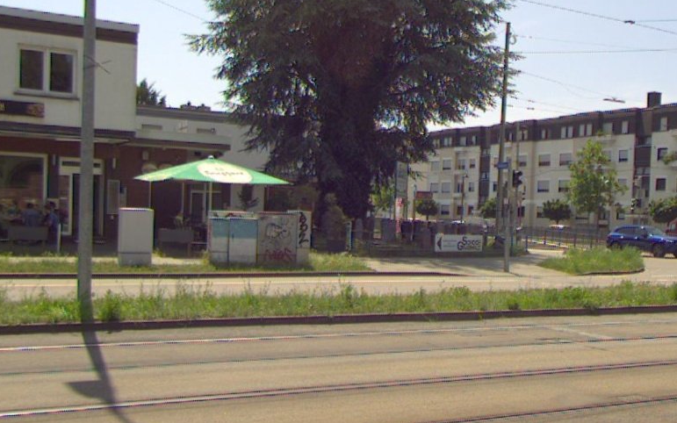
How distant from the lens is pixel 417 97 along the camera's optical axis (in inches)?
1457

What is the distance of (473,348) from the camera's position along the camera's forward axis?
31.4ft

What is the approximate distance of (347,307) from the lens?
1202 cm

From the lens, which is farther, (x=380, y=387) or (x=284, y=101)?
(x=284, y=101)

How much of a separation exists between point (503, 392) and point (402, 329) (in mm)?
3589

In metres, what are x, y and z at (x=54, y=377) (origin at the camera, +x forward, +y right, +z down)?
(7.33, -2.37, 1.34)

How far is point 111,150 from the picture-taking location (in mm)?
29868

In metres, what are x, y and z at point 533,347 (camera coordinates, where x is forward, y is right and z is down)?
(9.87, 2.26, 1.51)

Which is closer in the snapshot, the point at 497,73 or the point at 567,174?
the point at 497,73

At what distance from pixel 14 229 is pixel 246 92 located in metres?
15.5

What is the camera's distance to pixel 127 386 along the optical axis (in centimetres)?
722

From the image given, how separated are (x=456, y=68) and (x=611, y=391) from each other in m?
29.0

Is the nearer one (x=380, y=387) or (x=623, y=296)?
(x=380, y=387)

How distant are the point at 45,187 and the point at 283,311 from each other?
63.8ft

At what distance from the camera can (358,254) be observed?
24.9 meters

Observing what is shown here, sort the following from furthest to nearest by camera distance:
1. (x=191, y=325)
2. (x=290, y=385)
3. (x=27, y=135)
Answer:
1. (x=27, y=135)
2. (x=191, y=325)
3. (x=290, y=385)

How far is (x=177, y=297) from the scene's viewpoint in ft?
38.7

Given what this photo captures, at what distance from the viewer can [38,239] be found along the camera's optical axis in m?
24.1

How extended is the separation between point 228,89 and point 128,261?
869 inches

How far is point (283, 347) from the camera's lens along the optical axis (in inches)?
371

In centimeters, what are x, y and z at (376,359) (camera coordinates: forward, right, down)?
(879, 39, 146)

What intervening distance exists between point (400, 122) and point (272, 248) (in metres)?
14.5

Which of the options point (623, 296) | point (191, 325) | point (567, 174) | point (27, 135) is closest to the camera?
point (191, 325)
